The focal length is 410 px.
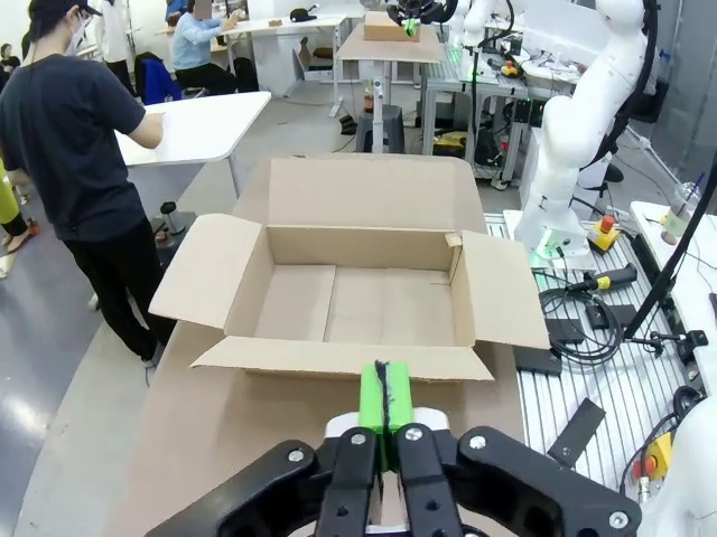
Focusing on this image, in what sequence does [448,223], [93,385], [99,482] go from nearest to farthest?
[448,223] → [99,482] → [93,385]

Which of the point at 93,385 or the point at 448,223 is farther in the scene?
the point at 93,385

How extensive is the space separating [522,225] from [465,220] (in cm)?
23.0

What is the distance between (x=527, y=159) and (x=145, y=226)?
2.260 metres

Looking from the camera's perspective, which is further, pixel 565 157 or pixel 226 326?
pixel 565 157

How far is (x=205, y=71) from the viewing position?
10.741 feet

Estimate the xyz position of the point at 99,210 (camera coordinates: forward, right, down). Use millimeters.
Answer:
(1009, -744, -178)

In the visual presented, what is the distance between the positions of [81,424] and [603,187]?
10.131 feet

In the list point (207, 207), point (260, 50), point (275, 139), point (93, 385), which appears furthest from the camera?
point (260, 50)

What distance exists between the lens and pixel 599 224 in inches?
40.29

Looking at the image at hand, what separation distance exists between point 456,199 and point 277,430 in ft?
2.199

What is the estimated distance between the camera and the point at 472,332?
21.88 inches

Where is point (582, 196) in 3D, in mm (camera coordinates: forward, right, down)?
(2209, 1409, -469)

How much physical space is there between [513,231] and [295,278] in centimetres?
65.3

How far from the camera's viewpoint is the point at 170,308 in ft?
1.826

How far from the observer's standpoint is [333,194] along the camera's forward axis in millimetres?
717

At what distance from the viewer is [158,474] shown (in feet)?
1.612

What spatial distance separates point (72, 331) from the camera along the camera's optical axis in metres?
1.782

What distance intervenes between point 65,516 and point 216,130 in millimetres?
1644

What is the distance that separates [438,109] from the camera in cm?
309.0

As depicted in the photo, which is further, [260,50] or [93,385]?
[260,50]

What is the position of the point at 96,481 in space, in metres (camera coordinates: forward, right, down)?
(1.236, -1.035, 0.843)

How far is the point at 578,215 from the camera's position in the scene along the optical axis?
2.286 meters
